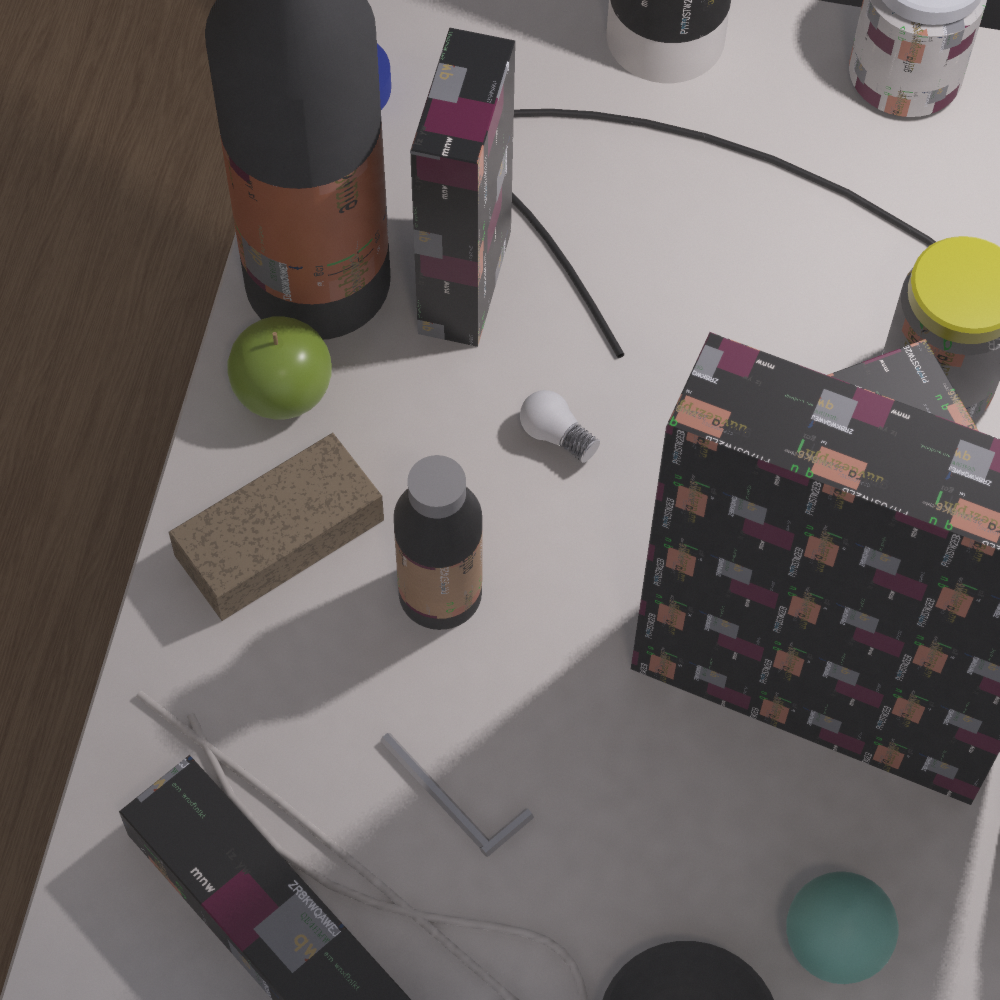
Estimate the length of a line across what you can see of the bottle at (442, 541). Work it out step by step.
Actual size ≈ 4.6 cm
Edges: (395, 544), (482, 540)
Size in the image = √((482 − 395)² + (544 − 540)²) = 87 px
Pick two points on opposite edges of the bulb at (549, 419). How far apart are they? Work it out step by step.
Actual size ≈ 5.0 cm
Edges: (527, 397), (588, 458)
Size in the image = √((588 − 527)² + (458 − 397)²) = 86 px
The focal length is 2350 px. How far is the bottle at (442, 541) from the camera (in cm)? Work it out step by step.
Distance = focal length × actual size ÷ size in the image = 2350 × 4.6 ÷ 87 = 124.3 cm
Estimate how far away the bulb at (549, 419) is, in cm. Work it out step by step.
Distance = focal length × actual size ÷ size in the image = 2350 × 5.0 ÷ 86 = 136.6 cm
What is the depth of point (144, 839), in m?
1.209
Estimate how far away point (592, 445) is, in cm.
133.8
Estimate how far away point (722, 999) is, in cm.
120.5
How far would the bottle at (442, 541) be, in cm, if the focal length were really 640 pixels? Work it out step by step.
Distance = focal length × actual size ÷ size in the image = 640 × 4.6 ÷ 87 = 33.8 cm
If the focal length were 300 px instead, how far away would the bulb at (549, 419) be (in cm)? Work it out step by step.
Distance = focal length × actual size ÷ size in the image = 300 × 5.0 ÷ 86 = 17.4 cm
